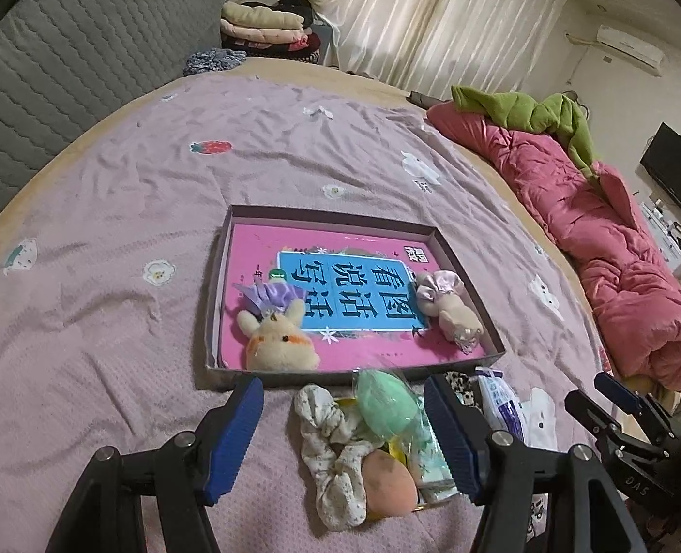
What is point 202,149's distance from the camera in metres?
0.452

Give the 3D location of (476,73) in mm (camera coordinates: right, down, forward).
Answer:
(1306, -2038, 2198)

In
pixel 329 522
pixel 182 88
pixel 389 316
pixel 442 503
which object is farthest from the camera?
pixel 182 88

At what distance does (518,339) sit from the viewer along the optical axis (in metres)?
0.361

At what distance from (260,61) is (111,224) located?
1360 millimetres

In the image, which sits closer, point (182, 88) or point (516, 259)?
point (516, 259)

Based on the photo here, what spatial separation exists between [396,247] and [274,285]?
0.210 metres

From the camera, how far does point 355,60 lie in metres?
2.162

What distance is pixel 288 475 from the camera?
18.8 cm

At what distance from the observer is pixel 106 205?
0.305 m

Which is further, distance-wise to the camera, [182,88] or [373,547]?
[182,88]

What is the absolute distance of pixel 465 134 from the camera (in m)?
0.935

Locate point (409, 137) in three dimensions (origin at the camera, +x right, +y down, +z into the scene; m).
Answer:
(0.191, -0.395, 0.757)

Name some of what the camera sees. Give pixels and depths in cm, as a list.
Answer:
- purple bow (283, 294): 26.3 cm

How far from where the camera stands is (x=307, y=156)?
0.513 meters

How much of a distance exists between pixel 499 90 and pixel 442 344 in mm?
3235

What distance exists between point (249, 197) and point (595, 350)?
2.151 ft

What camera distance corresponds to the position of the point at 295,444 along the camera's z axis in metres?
0.209
